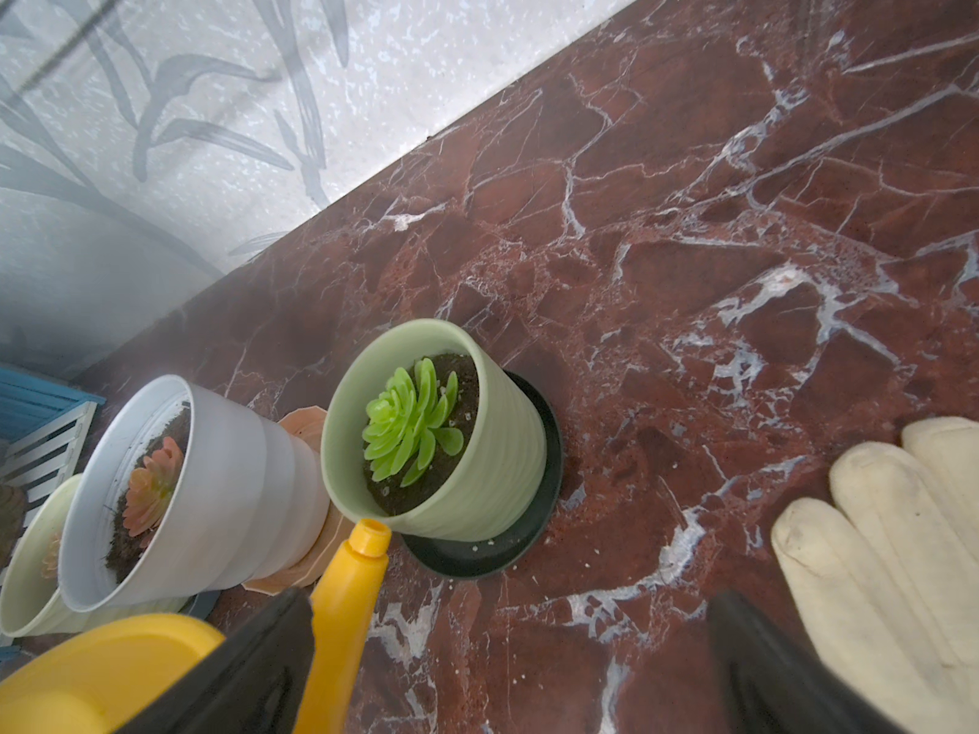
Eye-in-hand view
**how far to the glove @ (951, 539) from the fingertips
(in centimetres) Tell me briefly.**
Distance from the fingertips to the glove @ (951, 539): 19.3 centimetres.

